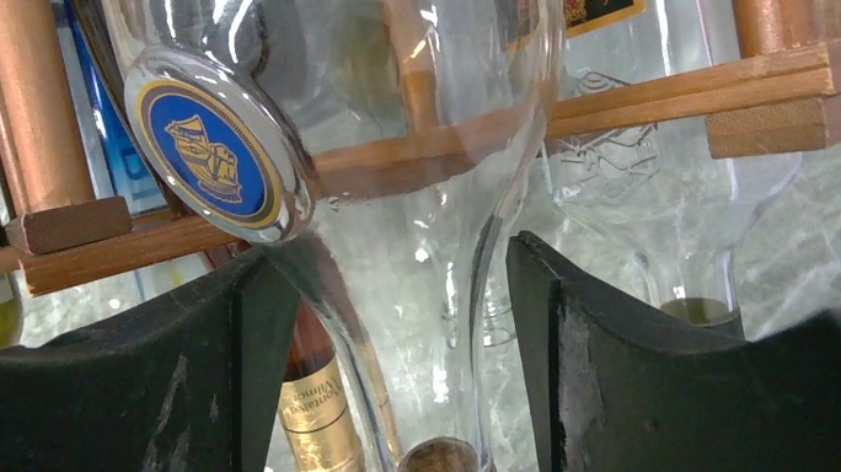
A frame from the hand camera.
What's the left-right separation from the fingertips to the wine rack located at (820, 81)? right by 7.2 centimetres
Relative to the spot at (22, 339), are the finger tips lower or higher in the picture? higher
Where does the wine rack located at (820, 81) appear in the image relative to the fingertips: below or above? above
